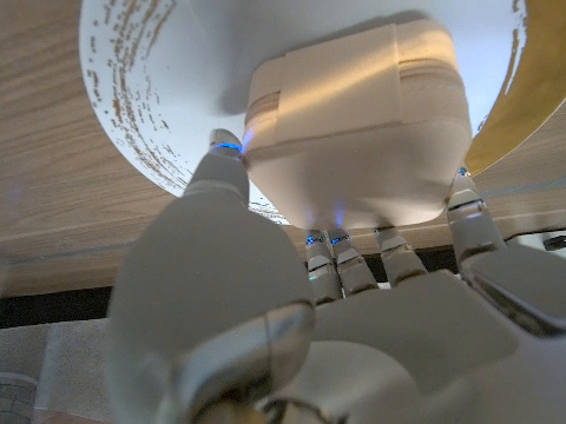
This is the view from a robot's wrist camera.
further back: the point at [545, 226] or the point at [31, 145] ... point at [545, 226]
the point at [64, 351] camera depth (centimetres) ... 58.4
point-to-point distance the point at [80, 320]–the point at [5, 45] (centimetres) ... 64.7
lens-to-point at [64, 98] distance (centimetres) ... 15.0
range the point at [64, 351] to the point at [545, 226] (centimetres) ... 95.4
camera depth of the point at [5, 45] (centimetres) ... 12.4
depth to the point at [80, 80] (centimetres) ... 14.0
estimated depth of the point at [80, 320] (centimetres) ... 59.9
